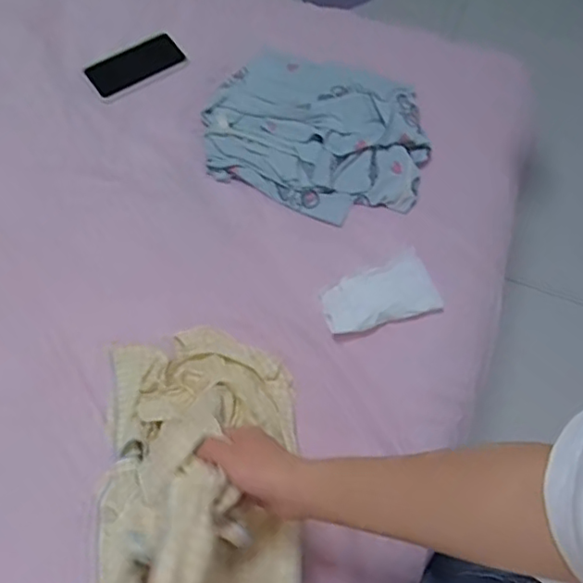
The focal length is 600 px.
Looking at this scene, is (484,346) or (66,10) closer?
(484,346)

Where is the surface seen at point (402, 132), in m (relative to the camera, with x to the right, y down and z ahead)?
(0.158, -0.226, 0.858)

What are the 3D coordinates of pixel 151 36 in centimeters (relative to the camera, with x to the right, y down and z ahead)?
(-22.4, -40.8, 96.3)

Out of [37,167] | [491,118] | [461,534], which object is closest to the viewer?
[461,534]

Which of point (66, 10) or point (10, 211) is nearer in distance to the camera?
point (10, 211)

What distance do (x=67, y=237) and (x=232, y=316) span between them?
10.16 inches

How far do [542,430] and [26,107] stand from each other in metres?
1.480

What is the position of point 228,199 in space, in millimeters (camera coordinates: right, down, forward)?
(-88, -128, 835)

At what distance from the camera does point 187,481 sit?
1.687 ft

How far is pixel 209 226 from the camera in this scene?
32.36 inches

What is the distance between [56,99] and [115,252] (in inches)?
10.54

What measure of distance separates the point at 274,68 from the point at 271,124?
4.61 inches

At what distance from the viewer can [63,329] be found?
0.781 metres

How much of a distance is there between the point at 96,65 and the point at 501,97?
30.20 inches

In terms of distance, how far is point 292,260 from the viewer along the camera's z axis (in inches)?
31.54

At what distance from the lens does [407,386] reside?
765 millimetres

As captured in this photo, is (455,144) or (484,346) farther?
(455,144)

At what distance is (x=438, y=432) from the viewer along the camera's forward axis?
2.518ft

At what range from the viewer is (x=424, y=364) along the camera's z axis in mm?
780

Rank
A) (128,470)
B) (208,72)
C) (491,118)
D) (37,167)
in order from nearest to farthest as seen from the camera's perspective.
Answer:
1. (128,470)
2. (37,167)
3. (208,72)
4. (491,118)

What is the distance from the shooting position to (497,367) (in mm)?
1638

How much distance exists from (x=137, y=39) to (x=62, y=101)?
0.538ft

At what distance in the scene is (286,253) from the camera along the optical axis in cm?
80.5
